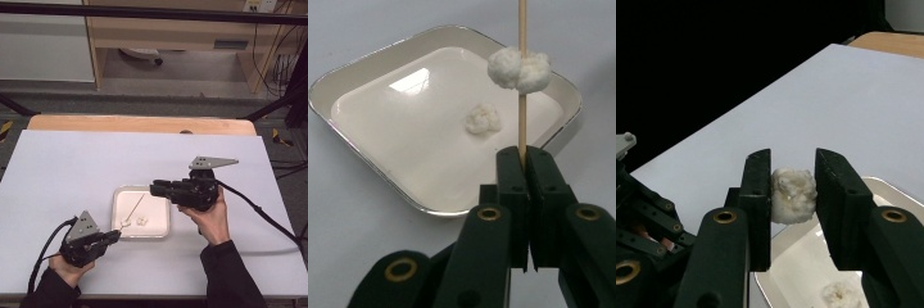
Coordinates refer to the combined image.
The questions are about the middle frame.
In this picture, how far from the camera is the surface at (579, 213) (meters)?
0.067 meters from the camera.

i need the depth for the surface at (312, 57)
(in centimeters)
Roughly 25.2 centimeters.

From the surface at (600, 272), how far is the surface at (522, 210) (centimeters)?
They're about 2.8 centimeters apart.

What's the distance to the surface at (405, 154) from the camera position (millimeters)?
Estimated at 185 millimeters.

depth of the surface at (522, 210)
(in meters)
It's 0.076 meters away.

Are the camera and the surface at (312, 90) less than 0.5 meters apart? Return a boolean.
True

